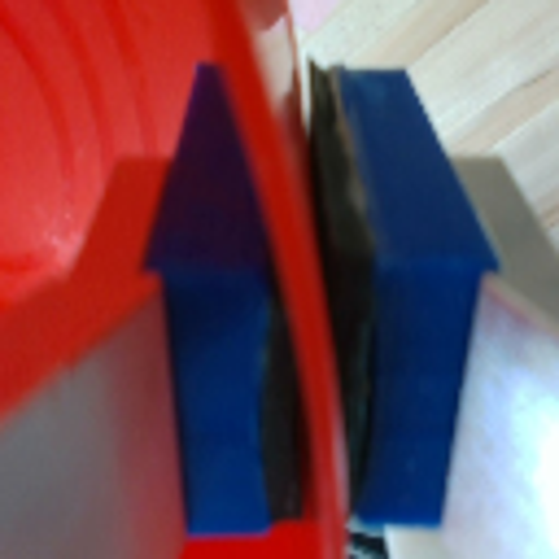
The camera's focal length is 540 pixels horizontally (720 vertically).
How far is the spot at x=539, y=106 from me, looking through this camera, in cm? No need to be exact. 54 cm or so.
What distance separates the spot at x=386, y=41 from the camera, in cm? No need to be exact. Somewhere near 52 cm.
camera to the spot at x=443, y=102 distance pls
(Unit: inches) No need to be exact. I'd estimate 22 in.
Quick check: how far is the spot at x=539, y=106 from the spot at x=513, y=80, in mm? That's roughly 35 mm.
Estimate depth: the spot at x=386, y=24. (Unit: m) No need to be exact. 0.52 m or so.
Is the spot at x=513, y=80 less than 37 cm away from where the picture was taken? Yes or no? no
